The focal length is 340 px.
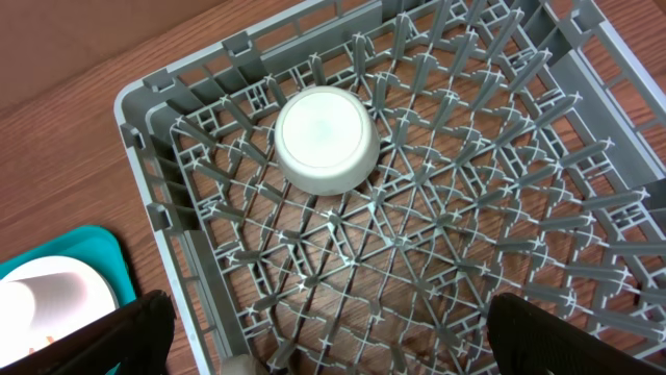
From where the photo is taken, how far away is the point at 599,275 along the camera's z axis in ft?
1.103

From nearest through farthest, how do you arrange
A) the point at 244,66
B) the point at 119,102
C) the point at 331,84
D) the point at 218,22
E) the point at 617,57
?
1. the point at 617,57
2. the point at 119,102
3. the point at 244,66
4. the point at 331,84
5. the point at 218,22

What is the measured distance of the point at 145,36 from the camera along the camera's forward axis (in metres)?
0.488

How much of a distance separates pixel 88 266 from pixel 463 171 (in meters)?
0.479

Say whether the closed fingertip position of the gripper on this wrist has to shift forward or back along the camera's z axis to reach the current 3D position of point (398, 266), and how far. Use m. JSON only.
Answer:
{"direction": "forward", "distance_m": 0.291}

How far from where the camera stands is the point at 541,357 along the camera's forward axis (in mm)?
73

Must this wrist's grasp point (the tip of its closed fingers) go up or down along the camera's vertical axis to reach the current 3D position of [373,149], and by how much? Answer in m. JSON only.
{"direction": "up", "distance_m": 0.072}

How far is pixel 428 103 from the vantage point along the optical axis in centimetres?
42.2

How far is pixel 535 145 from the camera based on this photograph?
15.18 inches

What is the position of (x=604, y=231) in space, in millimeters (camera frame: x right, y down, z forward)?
(296, 49, 360)

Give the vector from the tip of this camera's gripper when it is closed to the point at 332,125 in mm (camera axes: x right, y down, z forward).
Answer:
(3, -95, 241)

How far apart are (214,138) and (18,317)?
0.272 metres

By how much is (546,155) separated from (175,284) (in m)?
0.417

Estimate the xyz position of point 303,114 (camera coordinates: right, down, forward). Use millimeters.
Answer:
(-27, -73, 341)

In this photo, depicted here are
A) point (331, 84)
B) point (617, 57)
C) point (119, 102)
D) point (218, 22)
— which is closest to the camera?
point (617, 57)

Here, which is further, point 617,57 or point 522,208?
point 522,208

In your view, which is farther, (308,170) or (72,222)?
(72,222)

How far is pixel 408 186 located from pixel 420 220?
4.1cm

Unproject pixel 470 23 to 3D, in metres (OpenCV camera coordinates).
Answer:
(0.179, -0.206, 0.426)

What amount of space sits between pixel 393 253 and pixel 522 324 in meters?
0.312

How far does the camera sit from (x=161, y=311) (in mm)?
89

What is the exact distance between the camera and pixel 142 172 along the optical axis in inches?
13.39

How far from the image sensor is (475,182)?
39.3cm

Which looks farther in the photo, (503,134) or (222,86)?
(222,86)

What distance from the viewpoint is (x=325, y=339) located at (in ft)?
1.223

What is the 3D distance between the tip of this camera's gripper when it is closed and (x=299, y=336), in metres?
0.323

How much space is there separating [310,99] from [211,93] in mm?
154
